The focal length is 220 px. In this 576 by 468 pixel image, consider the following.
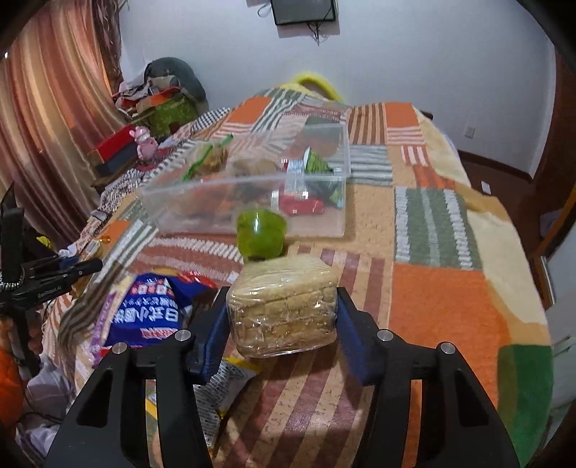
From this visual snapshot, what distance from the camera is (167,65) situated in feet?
3.911

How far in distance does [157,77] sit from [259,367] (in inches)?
81.54

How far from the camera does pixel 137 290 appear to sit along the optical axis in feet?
0.462

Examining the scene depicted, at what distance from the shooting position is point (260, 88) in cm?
140.1

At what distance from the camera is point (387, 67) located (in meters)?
1.015

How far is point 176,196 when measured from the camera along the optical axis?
0.751ft

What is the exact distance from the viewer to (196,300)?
0.584 feet

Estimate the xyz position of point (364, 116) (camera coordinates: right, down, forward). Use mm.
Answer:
(255, -376, 579)

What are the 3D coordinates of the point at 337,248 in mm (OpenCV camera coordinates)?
(53, 9, 210)

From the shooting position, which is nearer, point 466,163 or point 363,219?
point 363,219

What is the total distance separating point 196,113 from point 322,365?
2028mm

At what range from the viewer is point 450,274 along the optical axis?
159 millimetres

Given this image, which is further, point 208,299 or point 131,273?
point 131,273

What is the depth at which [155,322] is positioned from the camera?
124mm

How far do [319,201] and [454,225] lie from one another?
0.519ft

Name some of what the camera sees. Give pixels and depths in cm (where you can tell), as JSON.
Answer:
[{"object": "bed", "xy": [446, 299], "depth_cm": 14.3}, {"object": "clear plastic bin", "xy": [252, 202]}, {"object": "blue snack bag", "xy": [144, 313], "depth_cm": 12.7}, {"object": "green cup", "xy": [261, 239], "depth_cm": 19.0}]

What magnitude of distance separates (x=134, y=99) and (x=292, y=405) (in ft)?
6.706

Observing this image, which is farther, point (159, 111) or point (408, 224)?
point (159, 111)
